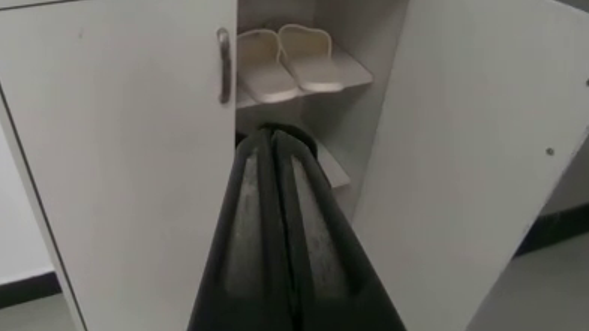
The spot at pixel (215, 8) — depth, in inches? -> 17.5 inches.
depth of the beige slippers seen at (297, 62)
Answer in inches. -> 26.6 inches.
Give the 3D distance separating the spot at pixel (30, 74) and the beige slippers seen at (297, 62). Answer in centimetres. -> 36.7 centimetres.
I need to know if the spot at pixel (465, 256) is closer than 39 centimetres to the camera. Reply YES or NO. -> NO.
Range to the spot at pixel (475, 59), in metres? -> 0.533 metres.
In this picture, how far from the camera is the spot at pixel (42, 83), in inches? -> 16.0 inches.
